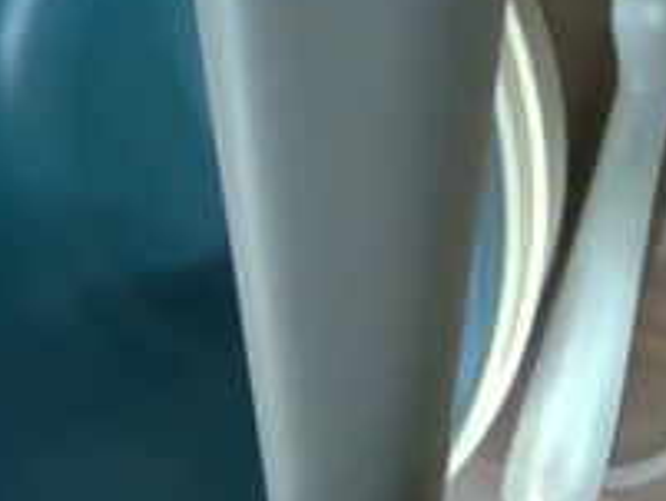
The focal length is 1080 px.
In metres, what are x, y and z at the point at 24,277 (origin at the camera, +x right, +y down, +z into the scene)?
(-0.075, 0.006, 0.262)

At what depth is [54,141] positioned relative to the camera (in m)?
0.263

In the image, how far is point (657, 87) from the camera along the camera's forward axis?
222mm

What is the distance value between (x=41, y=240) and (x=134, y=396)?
0.152 feet

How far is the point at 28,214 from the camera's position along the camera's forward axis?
0.867 ft

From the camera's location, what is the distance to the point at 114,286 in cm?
26.5

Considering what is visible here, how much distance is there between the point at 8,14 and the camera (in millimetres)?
250

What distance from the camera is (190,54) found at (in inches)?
9.72

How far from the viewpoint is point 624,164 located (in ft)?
0.751

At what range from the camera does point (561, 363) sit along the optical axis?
238mm

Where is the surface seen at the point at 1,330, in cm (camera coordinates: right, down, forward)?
(-7.9, 1.9, 25.5)

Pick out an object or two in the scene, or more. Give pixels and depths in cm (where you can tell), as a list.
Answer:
- white fork [637,177]: 22.8 cm
- white spoon [339,41]

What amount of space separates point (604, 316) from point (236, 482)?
0.086 metres
